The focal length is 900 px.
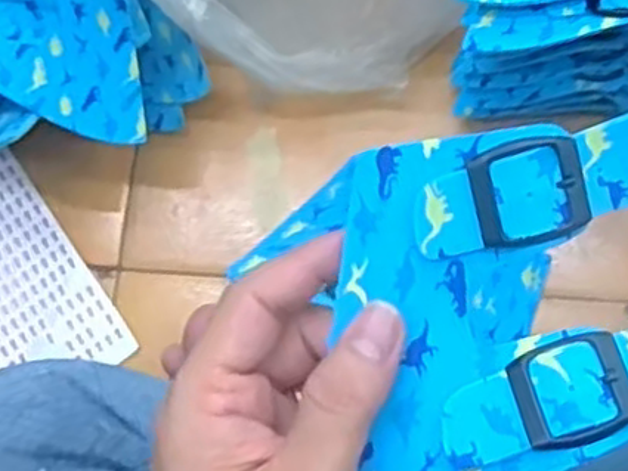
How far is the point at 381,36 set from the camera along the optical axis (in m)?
0.59

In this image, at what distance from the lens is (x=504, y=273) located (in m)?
0.56

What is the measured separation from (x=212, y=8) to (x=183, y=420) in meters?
0.35

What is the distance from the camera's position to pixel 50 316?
60.8cm

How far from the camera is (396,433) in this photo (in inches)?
10.30

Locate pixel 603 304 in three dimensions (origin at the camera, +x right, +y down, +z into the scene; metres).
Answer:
(0.186, 0.045, 0.561)

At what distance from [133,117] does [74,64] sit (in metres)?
0.04

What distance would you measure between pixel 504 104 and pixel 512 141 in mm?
295

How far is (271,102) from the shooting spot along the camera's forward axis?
0.62m

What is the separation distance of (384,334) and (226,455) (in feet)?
0.17

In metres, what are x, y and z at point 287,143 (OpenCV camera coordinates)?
(-0.016, -0.061, 0.611)

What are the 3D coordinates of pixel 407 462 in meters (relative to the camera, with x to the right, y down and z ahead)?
(0.027, 0.065, 0.260)

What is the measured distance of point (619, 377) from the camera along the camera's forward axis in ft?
0.80

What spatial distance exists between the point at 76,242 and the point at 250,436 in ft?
1.28

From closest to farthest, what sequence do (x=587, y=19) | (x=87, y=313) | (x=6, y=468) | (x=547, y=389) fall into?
(x=547, y=389), (x=6, y=468), (x=587, y=19), (x=87, y=313)

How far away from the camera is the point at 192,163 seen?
2.035ft

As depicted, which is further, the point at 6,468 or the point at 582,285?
the point at 582,285

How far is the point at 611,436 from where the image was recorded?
24.1 cm

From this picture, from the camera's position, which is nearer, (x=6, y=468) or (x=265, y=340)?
(x=265, y=340)

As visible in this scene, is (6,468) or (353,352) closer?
(353,352)

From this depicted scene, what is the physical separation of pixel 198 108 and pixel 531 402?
42.1 cm

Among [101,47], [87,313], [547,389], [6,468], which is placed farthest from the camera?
[87,313]

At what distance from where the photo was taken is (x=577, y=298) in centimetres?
56.1
